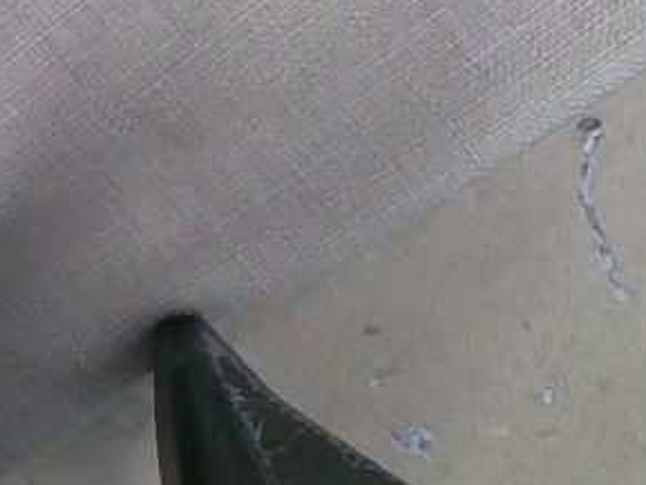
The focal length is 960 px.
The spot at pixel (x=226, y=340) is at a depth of 15 centimetres.
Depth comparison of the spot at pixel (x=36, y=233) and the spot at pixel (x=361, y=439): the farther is the spot at pixel (x=361, y=439).
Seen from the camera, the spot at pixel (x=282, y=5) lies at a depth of 13 centimetres.
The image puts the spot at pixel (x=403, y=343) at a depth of 16 centimetres.
